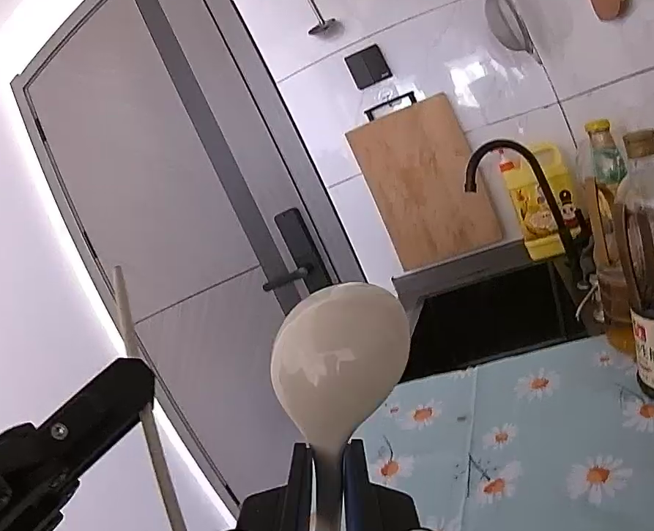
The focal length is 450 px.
Q1. please estimate depth for the spot at pixel (143, 84)
Give it in metres. Leave out the unit.
A1. 1.21

Q2. The spot at pixel (521, 436) is how far from the camera in metres? Leave out the unit.
A2. 0.41

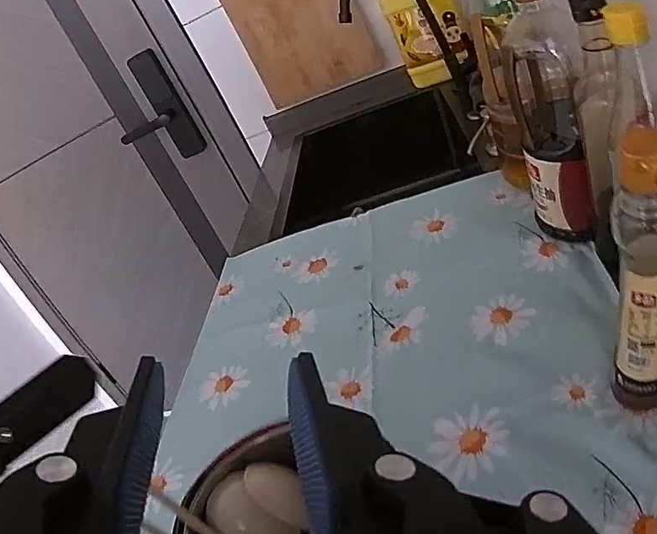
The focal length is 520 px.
Q3. please estimate depth for the spot at pixel (464, 427)
Give it in metres. Leave out the unit.
A3. 0.39

Q4. The spot at pixel (18, 151) is how far from the camera in metres? Leave out the unit.
A4. 1.22

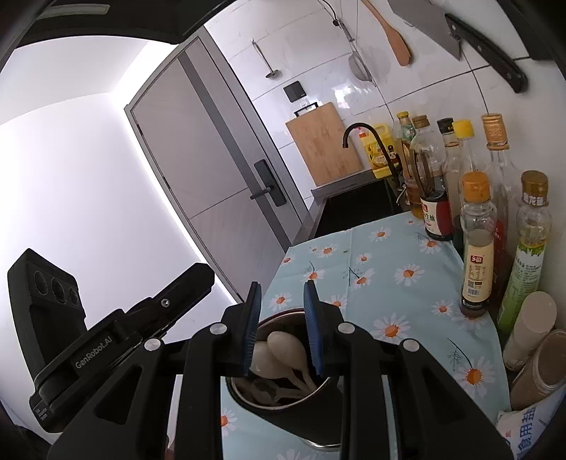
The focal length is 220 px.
Q5. please estimate depth for the spot at pixel (333, 276)
Give it in metres. Leave out the unit.
A5. 0.48

Q6. The spot at pixel (256, 168) is how far from the camera in metres? Leave out the unit.
A6. 1.17

